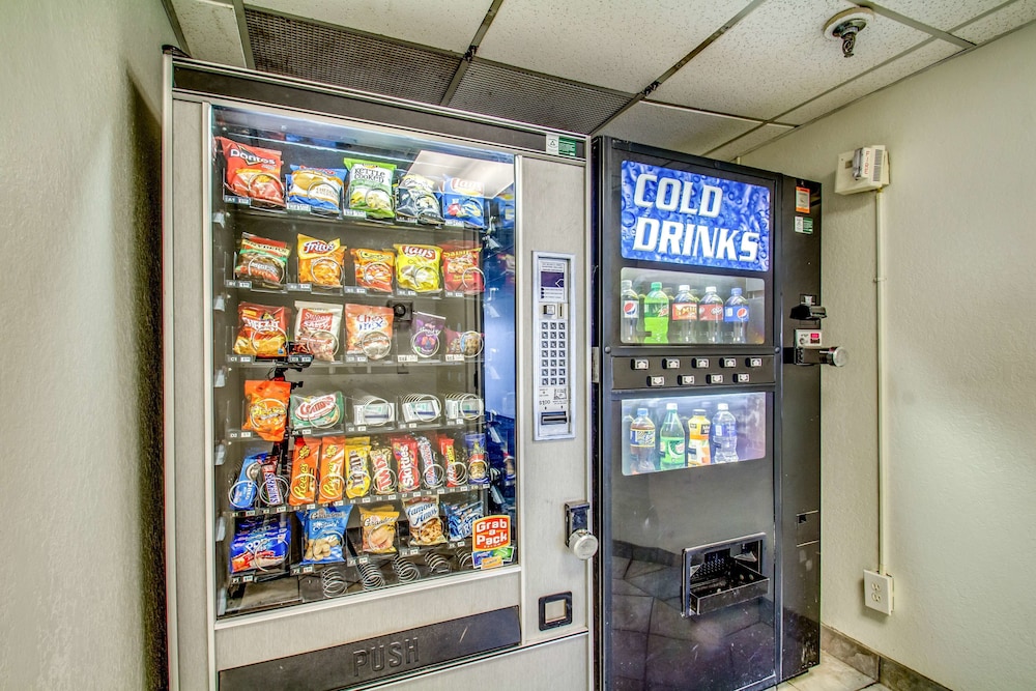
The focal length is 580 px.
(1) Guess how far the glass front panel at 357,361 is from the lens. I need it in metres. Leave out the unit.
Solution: 1.34
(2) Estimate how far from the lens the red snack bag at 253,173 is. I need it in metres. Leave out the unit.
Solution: 1.29
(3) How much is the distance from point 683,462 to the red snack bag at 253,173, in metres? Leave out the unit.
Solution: 1.32
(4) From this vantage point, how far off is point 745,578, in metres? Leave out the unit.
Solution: 1.70
